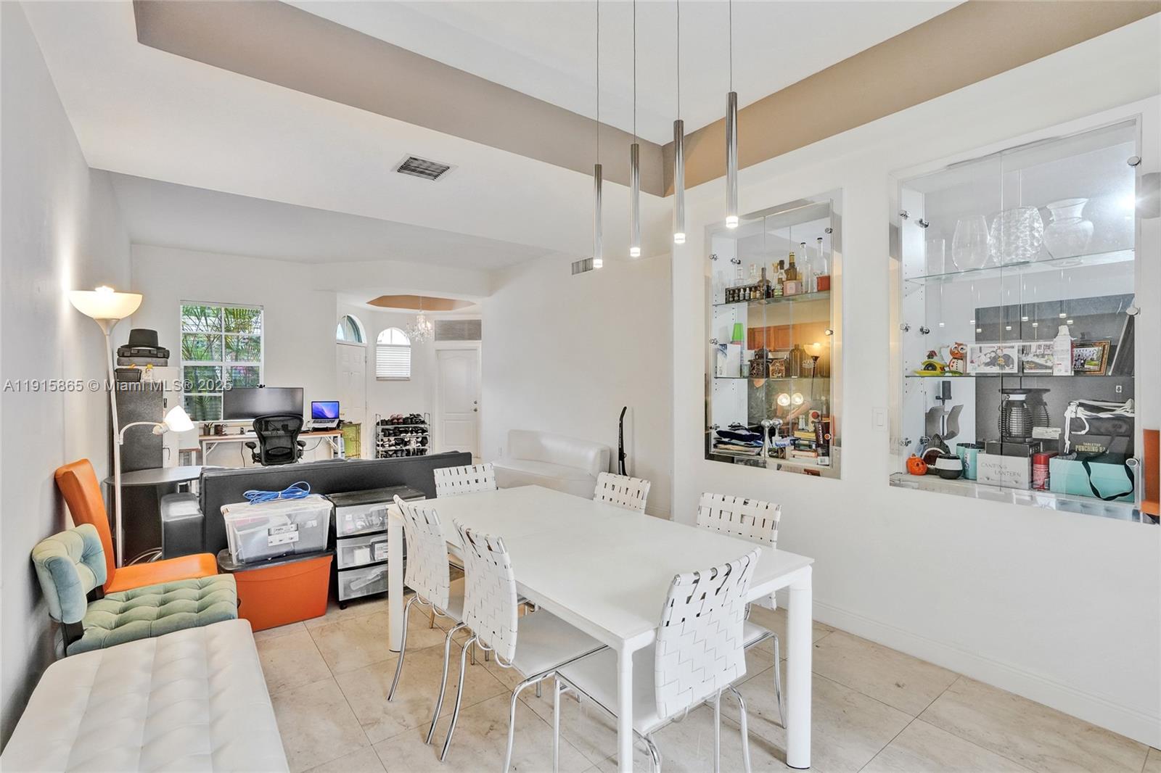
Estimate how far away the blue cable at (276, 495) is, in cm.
326.2
